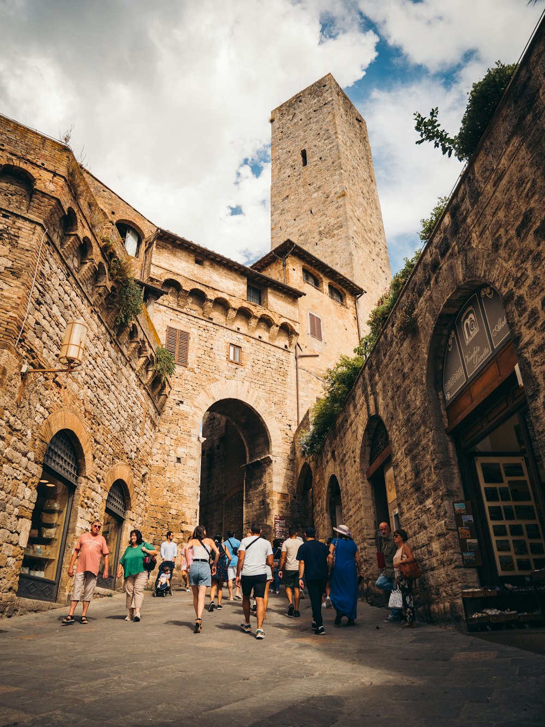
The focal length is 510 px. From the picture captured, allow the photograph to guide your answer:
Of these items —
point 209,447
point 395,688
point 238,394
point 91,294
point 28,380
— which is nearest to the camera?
point 395,688

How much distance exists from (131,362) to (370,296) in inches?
687

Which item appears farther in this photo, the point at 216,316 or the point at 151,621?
the point at 216,316

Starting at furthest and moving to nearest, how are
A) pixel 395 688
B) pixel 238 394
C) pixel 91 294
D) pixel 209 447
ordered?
1. pixel 209 447
2. pixel 238 394
3. pixel 91 294
4. pixel 395 688

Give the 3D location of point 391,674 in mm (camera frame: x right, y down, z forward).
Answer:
(868, 2264, 3709)

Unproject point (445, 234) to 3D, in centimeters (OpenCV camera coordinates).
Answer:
(199, -148, 584)

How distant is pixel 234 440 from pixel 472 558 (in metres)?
16.6

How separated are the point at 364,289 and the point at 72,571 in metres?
21.4

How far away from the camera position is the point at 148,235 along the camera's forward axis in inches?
743

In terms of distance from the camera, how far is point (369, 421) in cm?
927

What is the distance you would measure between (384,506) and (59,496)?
18.4 ft

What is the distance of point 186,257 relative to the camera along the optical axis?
18891mm

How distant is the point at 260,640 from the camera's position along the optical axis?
5.58m

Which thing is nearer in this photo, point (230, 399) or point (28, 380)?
point (28, 380)

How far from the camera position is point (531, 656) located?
3.71m

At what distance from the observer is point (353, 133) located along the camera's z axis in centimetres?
3122

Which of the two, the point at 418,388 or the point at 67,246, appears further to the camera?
the point at 67,246

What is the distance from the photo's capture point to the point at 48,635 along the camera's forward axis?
550cm

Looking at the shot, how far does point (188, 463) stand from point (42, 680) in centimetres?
1280

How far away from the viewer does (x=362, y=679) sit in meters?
3.61

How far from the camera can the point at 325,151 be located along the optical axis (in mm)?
29219

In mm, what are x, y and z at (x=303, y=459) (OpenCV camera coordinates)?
(1080, 3363, 17844)

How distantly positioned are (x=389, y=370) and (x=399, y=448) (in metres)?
1.24
